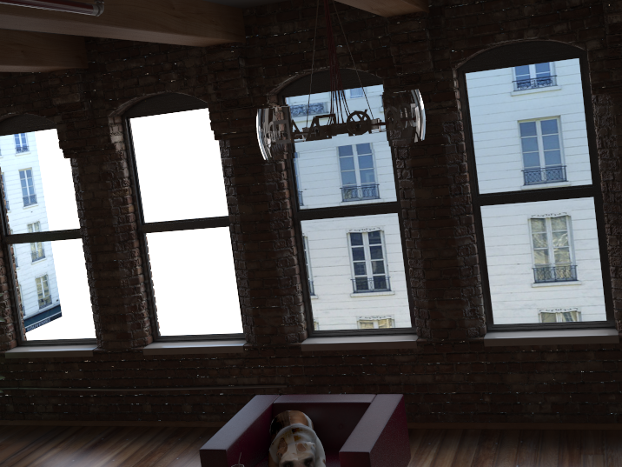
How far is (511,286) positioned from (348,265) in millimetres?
1286

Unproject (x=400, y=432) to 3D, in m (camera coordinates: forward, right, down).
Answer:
(5.04, 0.57, 1.26)

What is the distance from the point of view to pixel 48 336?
24.2 feet

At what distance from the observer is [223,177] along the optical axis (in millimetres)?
6485

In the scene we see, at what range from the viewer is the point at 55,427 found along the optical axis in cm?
724

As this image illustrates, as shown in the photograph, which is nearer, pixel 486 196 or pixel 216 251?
pixel 486 196

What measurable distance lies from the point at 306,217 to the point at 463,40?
6.25 feet

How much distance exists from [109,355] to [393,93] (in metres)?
4.53

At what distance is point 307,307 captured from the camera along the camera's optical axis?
641cm

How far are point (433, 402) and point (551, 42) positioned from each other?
2846 mm

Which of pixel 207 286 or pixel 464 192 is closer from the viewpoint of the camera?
pixel 464 192

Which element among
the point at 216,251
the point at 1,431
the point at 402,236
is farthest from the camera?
the point at 1,431

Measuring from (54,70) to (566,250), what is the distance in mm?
4325

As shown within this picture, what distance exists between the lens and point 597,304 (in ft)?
18.5

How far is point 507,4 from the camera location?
524cm

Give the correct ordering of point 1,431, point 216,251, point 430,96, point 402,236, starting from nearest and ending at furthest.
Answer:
1. point 430,96
2. point 402,236
3. point 216,251
4. point 1,431

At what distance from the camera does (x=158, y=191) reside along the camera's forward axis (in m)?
6.73

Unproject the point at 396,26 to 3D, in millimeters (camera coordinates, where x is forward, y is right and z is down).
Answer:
(5355, 608, -1470)

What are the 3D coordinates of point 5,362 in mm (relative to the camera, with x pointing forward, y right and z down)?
(7375, -2813, 1173)

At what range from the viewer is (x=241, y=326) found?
262 inches

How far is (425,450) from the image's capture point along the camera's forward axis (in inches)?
224

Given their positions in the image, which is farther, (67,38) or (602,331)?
(67,38)

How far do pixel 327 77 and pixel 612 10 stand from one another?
2182 mm
